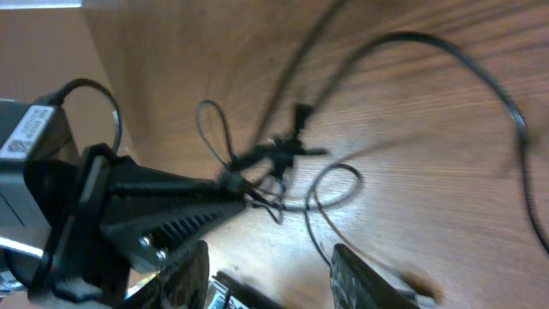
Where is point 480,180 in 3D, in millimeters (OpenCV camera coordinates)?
(129, 17, 170)

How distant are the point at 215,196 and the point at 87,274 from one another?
7.5 centimetres

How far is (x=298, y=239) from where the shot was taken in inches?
13.53

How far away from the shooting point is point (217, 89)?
0.372 meters

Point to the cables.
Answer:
(283, 159)

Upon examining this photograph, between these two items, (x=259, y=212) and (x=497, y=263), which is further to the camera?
(x=259, y=212)

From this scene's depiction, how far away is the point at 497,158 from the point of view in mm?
160

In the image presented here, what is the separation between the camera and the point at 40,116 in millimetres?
122

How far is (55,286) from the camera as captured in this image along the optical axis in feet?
0.434

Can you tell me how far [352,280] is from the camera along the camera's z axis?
0.070 m

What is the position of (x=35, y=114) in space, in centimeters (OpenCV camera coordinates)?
(-10.5, -1.7, 12.2)

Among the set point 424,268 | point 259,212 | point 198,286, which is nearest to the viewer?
point 198,286

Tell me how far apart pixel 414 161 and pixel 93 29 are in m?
0.909

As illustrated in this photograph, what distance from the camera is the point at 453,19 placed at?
0.505 feet

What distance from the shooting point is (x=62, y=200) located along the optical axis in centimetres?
15.4

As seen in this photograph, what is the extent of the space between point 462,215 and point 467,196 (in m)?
0.014

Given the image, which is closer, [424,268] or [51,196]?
[51,196]

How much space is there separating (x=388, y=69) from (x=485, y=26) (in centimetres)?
5.7
